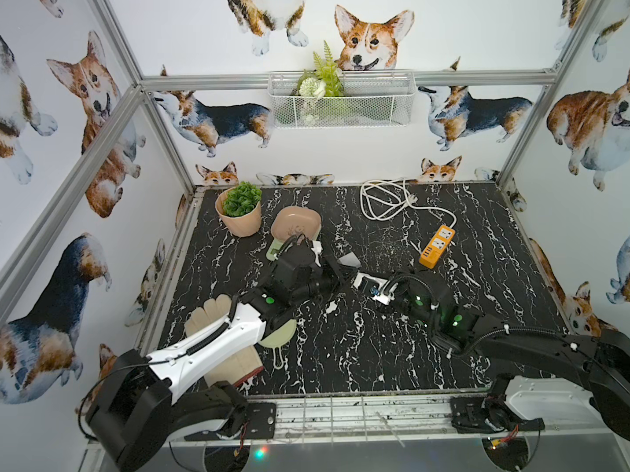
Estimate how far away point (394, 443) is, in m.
0.732
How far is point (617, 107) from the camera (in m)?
0.784
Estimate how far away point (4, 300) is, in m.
0.511
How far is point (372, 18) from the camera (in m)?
0.847
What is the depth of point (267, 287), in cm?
64.5
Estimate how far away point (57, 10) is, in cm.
68.0
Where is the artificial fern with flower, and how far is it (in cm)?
(321, 85), 83.2 cm
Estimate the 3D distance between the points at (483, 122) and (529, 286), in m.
0.536
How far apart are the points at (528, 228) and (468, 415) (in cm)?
70.3
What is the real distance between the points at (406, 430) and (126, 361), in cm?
62.0
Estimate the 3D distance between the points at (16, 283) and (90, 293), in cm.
20.6
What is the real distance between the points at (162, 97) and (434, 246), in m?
0.946
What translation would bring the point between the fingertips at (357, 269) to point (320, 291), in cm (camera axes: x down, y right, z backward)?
3.0, -8.3, 9.4
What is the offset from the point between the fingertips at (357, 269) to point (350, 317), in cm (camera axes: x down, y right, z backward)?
15.6, -1.0, -13.3
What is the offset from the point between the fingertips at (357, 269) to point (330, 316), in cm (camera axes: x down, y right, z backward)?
15.5, -6.4, -13.7
